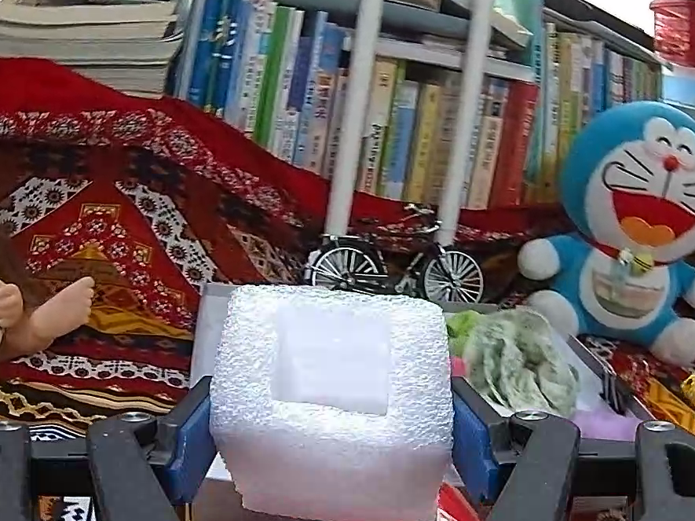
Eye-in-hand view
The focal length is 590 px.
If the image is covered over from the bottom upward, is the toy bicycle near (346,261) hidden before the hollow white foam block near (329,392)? No.
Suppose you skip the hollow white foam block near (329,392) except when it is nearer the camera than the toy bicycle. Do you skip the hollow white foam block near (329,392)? No.
